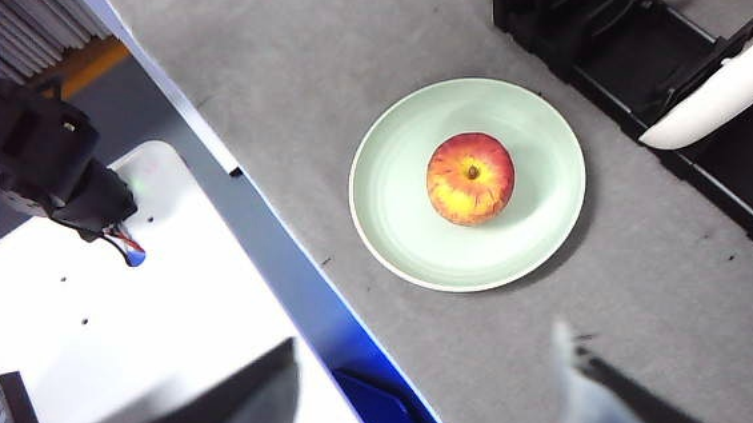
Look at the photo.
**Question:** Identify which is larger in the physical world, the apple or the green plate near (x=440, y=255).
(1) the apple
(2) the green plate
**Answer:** 2

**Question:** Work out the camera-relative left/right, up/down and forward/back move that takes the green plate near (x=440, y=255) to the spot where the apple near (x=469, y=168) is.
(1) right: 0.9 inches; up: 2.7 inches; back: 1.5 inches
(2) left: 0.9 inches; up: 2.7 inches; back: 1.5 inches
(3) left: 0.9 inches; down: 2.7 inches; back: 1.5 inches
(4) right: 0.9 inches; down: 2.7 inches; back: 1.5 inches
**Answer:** 1

